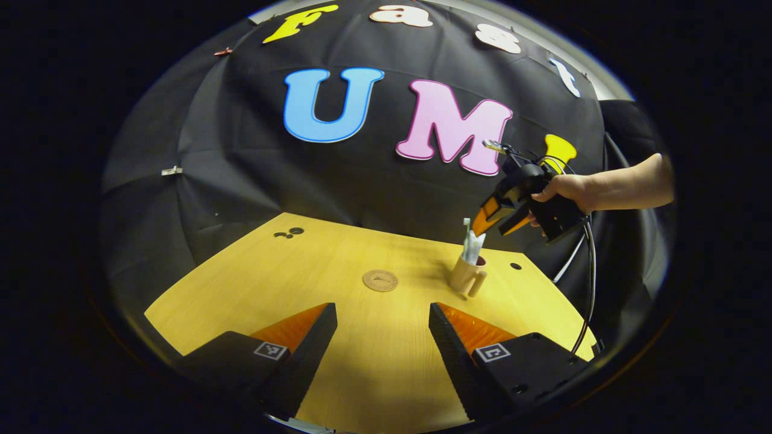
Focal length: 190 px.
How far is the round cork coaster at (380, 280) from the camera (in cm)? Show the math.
Real size ≈ 9.0 cm
Edges: (362, 280), (398, 280)
Size in the image = 398 − 362 = 36 px
Distance from the camera = focal length × real size ÷ size in the image = 190 × 9.0 ÷ 36 = 47.5 cm
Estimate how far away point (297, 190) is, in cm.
64.4
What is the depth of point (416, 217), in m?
0.692
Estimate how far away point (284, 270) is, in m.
0.416
